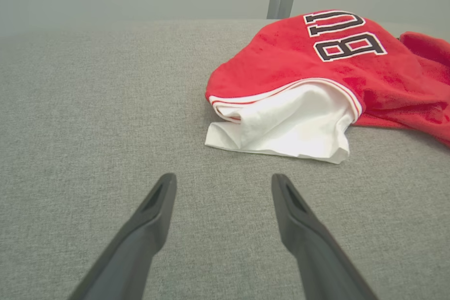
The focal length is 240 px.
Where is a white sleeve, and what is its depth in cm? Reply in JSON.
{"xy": [290, 127], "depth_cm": 21.6}
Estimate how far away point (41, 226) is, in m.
0.17
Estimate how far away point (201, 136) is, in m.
0.22
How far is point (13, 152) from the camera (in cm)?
20.1
